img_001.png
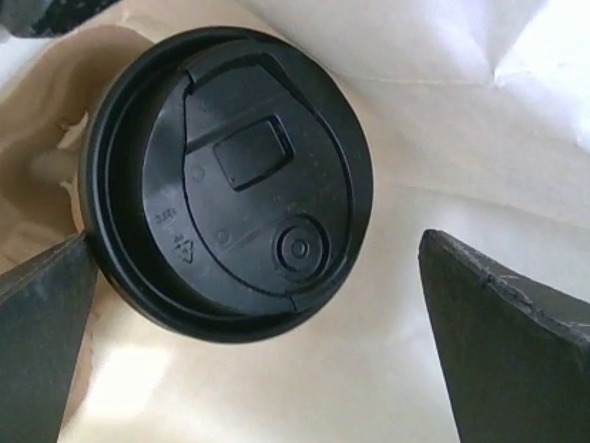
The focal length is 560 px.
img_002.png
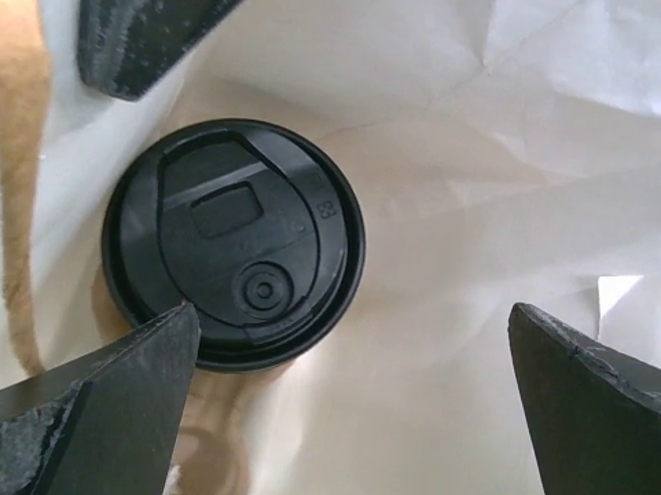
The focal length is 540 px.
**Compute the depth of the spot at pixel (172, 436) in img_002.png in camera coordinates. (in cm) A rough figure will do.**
13 cm.

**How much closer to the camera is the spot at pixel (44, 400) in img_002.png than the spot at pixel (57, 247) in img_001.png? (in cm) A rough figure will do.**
4 cm.

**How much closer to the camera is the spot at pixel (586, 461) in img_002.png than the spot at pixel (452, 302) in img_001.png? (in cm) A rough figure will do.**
3 cm.

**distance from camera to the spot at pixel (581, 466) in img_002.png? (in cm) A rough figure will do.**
10 cm.

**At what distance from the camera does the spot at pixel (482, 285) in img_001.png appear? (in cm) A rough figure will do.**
11 cm.

